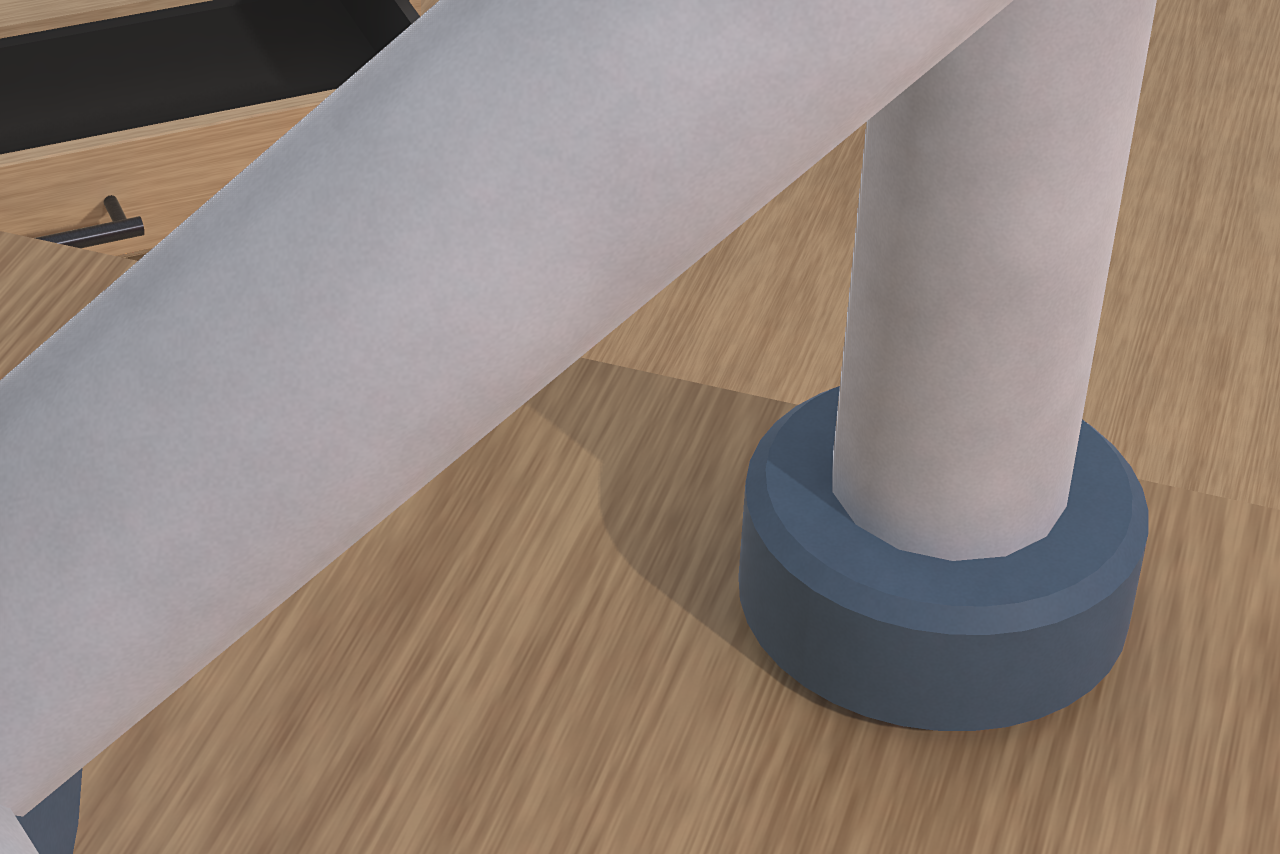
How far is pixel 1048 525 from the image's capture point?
520 mm

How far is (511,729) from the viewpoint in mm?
523

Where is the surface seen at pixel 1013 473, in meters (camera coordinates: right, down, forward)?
(0.074, 0.009, 0.503)

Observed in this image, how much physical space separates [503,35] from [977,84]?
143mm

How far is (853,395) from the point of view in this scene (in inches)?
20.06

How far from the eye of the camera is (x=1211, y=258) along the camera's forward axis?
83.14 inches

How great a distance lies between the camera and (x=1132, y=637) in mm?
550

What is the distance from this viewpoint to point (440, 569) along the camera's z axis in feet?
1.838

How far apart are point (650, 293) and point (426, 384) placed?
0.035 m

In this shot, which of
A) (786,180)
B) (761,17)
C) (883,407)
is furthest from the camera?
(883,407)

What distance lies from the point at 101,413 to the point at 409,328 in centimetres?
4.4

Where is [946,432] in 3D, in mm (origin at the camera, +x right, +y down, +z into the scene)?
(60, 1, 496)

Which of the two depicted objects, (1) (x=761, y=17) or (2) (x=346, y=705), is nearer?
(1) (x=761, y=17)

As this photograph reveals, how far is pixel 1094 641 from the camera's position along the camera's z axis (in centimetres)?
52.0

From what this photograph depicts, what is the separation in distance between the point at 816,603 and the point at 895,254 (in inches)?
3.06

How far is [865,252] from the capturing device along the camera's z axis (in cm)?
48.9

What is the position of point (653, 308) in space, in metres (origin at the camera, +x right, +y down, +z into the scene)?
(0.011, -0.095, 2.032)

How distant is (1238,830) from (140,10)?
3.756 feet

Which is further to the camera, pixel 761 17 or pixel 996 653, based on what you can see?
pixel 996 653

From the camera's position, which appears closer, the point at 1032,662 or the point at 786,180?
the point at 786,180

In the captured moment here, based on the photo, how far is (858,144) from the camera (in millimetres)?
2233

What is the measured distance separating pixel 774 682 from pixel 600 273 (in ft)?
0.711

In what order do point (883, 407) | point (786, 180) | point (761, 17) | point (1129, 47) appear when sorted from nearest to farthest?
point (761, 17), point (786, 180), point (1129, 47), point (883, 407)
